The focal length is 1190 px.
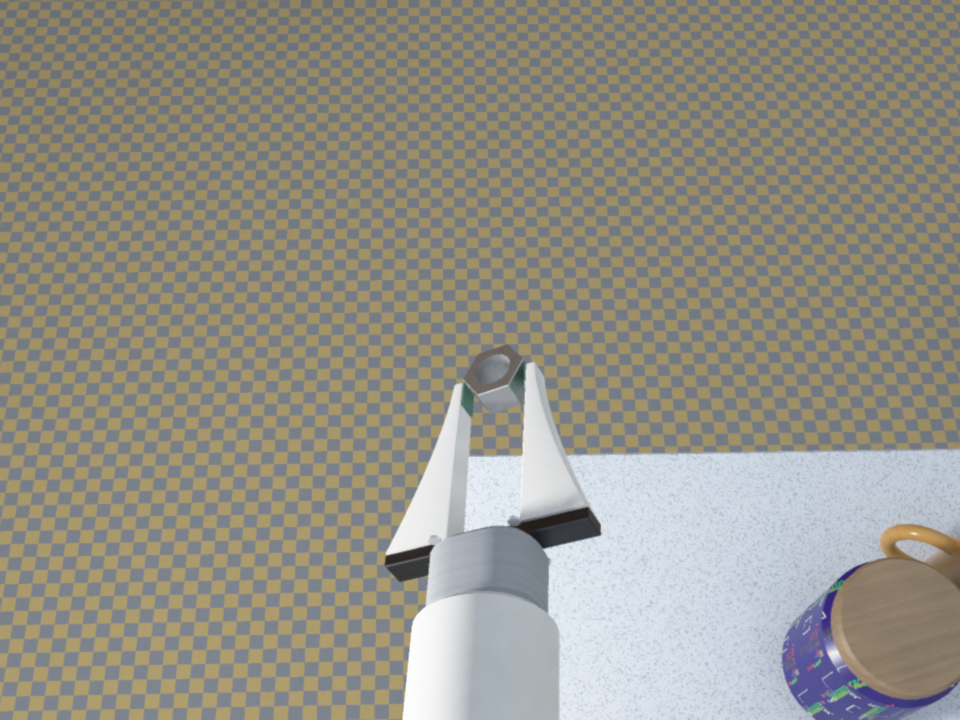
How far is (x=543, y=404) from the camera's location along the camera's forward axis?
498 mm

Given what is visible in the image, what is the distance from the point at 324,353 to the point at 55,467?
390mm

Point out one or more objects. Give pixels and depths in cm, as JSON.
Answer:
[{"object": "jar", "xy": [876, 643], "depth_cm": 65.1}]

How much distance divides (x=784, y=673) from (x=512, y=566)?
386mm

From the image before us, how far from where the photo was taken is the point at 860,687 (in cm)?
65.8

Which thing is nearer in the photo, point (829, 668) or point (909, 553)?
point (829, 668)

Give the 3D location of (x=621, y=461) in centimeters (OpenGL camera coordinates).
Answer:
(9.8, -7.0, -82.2)

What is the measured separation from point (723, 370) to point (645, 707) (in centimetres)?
96.8

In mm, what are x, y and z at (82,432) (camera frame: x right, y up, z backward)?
(-540, -98, -1612)

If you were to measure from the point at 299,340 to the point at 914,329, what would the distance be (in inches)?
34.54

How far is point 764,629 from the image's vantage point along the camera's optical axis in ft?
2.535

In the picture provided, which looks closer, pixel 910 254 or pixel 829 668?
pixel 829 668

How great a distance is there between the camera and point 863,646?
2.133 ft

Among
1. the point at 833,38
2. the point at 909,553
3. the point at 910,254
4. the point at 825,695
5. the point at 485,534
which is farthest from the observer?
the point at 833,38

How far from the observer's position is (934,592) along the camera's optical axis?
0.664 meters

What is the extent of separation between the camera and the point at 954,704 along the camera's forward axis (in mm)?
754

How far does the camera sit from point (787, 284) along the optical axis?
1.728m

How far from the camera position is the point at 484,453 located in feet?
5.274
